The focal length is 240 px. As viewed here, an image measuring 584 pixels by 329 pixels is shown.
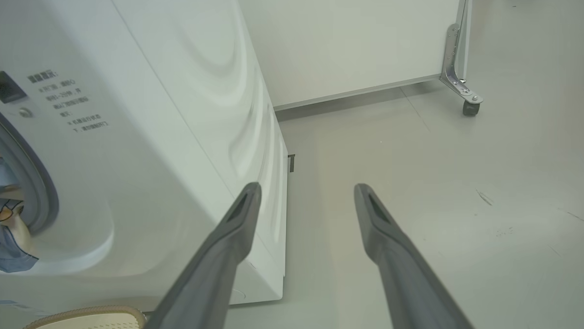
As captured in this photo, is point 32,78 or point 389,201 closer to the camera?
point 32,78

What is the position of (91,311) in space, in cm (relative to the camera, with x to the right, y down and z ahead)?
(-31.6, 23.1, 36.7)

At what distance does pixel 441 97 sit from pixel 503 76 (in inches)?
9.57

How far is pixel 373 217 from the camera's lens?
90 mm

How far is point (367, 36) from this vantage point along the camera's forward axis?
2.224 ft

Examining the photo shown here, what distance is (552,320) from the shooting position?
0.32 m

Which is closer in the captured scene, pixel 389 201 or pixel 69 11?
pixel 69 11

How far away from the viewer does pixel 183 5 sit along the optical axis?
10.04 inches

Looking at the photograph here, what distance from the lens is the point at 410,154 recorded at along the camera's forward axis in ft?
2.07

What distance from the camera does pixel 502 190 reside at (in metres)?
0.49

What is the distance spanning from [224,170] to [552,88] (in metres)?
0.99

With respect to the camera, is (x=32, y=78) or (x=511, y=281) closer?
(x=32, y=78)

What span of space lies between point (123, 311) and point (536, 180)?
0.81m

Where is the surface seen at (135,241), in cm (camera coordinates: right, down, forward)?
(-18.0, 8.7, 27.4)

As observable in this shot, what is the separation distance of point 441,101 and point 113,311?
37.69 inches

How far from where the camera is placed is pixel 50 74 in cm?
14.4

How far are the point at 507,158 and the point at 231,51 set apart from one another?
0.65 metres

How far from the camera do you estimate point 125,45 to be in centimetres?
16.8

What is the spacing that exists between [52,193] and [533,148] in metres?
0.88

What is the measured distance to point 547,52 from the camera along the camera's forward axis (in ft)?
2.72

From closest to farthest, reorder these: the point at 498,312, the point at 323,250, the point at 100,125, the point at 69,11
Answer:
the point at 69,11 < the point at 100,125 < the point at 498,312 < the point at 323,250

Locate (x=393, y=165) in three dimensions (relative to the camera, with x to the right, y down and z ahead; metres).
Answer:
(0.260, 0.002, 0.617)

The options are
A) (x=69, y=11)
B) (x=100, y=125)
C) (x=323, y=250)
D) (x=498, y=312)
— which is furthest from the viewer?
(x=323, y=250)
